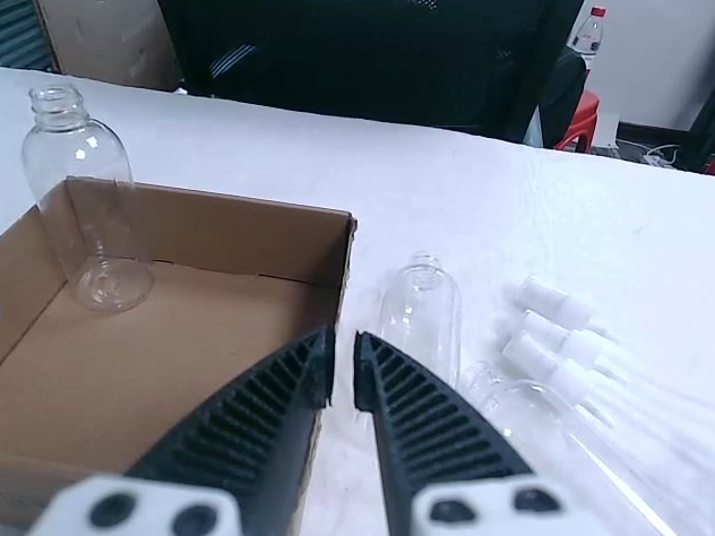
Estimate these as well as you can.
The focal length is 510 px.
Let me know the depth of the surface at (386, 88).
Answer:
54.8 cm.
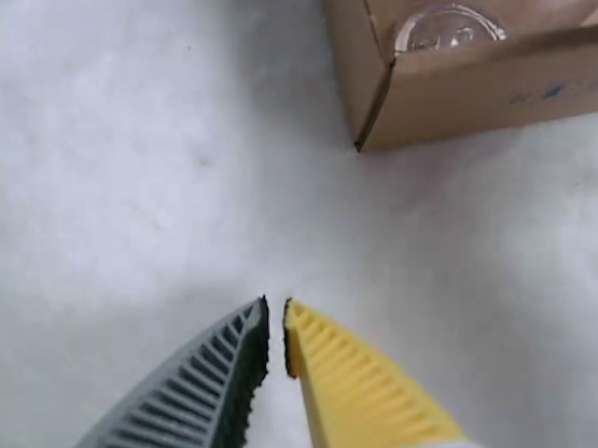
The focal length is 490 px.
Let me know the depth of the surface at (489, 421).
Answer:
14.4 cm.
